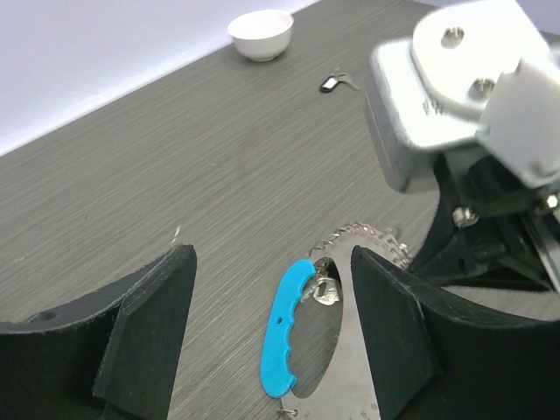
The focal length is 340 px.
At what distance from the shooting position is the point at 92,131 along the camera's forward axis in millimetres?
522

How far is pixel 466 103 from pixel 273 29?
0.612 meters

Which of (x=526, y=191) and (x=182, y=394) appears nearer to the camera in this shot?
(x=526, y=191)

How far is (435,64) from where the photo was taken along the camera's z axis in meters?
0.089

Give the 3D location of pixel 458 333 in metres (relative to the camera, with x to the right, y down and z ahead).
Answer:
(0.033, 0.023, 0.063)

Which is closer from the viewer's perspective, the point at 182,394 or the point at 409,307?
the point at 409,307

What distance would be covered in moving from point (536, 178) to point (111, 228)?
0.403 meters

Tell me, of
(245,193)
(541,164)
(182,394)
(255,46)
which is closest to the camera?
(541,164)

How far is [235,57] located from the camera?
2.051 feet

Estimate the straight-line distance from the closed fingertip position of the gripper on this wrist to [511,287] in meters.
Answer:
0.140

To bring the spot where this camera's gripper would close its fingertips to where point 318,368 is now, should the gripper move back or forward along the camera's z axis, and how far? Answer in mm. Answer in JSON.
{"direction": "forward", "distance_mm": 124}

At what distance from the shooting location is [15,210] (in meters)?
0.429

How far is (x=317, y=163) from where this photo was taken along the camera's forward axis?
16.71 inches

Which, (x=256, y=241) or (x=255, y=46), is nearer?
(x=256, y=241)

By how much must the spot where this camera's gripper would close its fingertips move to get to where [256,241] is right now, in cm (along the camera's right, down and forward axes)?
(-2.2, 1.3, 21.0)

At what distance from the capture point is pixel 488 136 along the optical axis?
83 mm

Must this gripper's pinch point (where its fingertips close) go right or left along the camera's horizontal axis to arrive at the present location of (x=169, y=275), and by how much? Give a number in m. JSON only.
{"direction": "left", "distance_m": 0.033}

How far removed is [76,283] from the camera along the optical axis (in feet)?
1.147

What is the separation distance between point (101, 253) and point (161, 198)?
91 millimetres

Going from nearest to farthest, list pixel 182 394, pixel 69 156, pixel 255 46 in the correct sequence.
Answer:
1. pixel 182 394
2. pixel 69 156
3. pixel 255 46

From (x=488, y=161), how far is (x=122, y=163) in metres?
0.466

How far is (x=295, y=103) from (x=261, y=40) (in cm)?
13.4

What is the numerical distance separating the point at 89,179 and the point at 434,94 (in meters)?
0.466

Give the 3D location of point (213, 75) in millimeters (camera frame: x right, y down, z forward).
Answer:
(-117, -235, 590)

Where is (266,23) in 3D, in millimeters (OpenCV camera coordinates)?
(-26, -342, 619)

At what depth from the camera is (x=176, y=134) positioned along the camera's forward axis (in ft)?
1.621

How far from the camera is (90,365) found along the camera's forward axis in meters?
0.066
